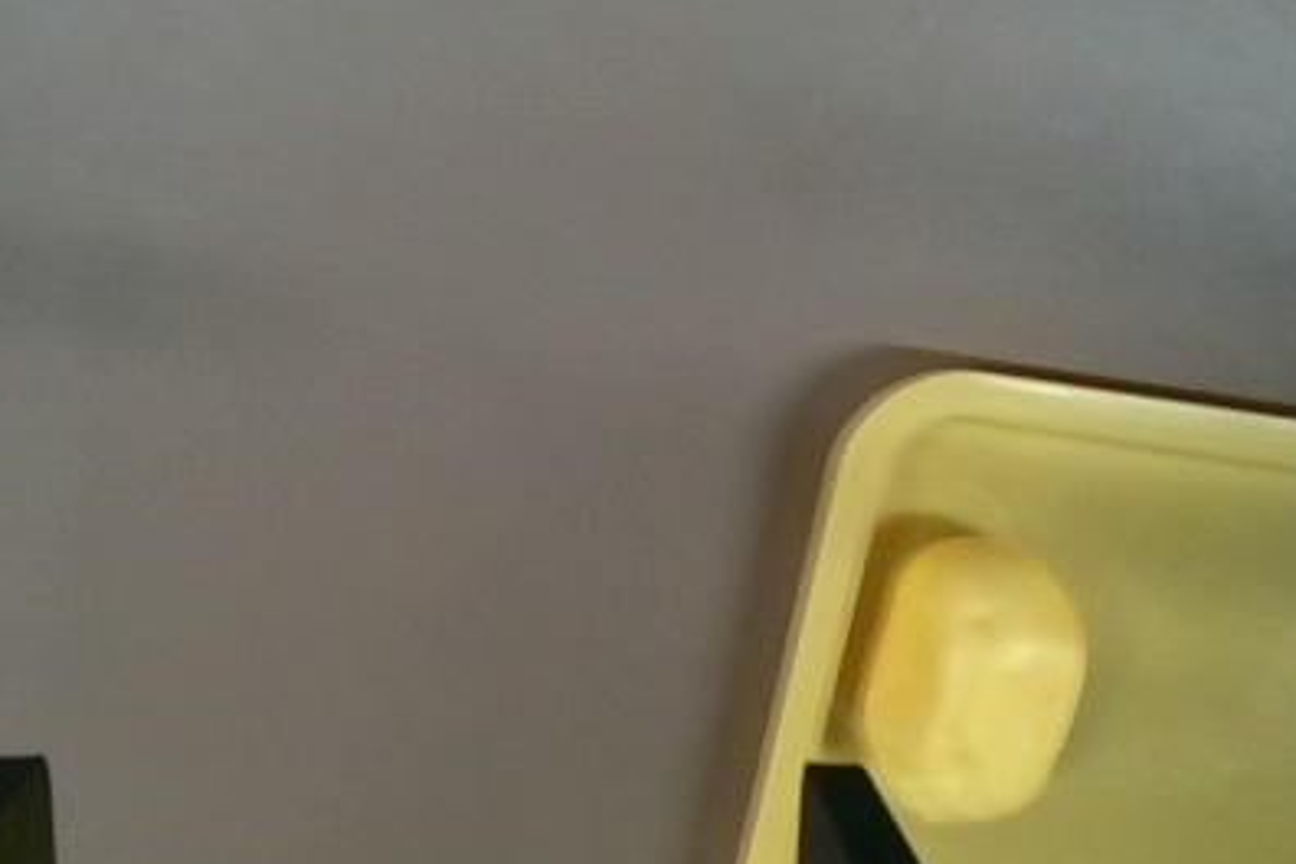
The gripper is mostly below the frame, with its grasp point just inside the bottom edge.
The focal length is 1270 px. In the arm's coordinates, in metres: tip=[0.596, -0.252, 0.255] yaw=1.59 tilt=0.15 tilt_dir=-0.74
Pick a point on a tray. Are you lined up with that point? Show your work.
Tray: pixel (1284, 649)
Spot straight below the gripper: (556, 405)
Offset right in the image ≈ 0.237 m
Offset up in the image ≈ -0.083 m
Image right, in the arm's axes = (cos(yaw), sin(yaw)) = (cos(1.59), sin(1.59)) = (-0.019, 1.000)
Image up, in the arm's axes = (-sin(yaw), cos(yaw)) = (-1.000, -0.019)
Move = offset right × image right + offset up × image up = 0.237 × (-0.019, 1.000) + (-0.083) × (-1.000, -0.019) = (0.078, 0.239) m
New position = tip + move = (0.596, -0.252) + (0.078, 0.239) = (0.674, -0.013) m
Length of the move = √(0.078² + 0.239²) = 0.251 m
Lined up (within 0.02 m)? 0.251 ≥ 0.02, so no
